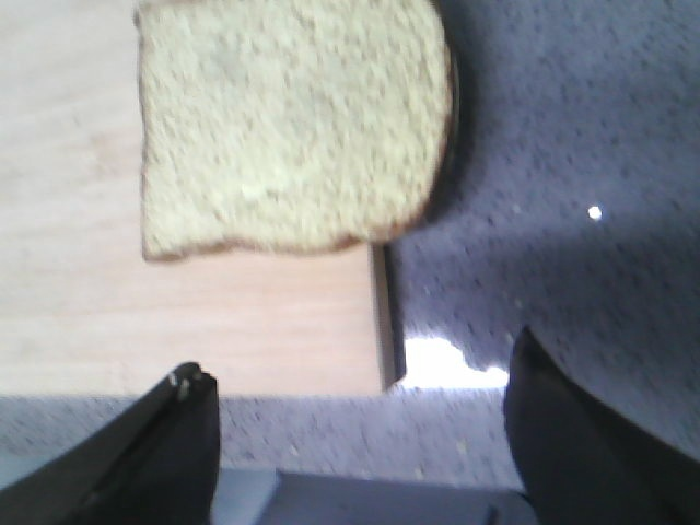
Moving left or right — which one takes the gripper away from the brown crust near <383, 234>?
1: left
2: right
1
In the wrist camera image, does the cutting board near <98, 319> need to be moved right or left to be at the brown crust near <383, 234>?
1: left
2: right
2
Toward the brown crust near <383, 234>, does the cutting board near <98, 319> need to move up or down in the image?
1: down
2: up
2
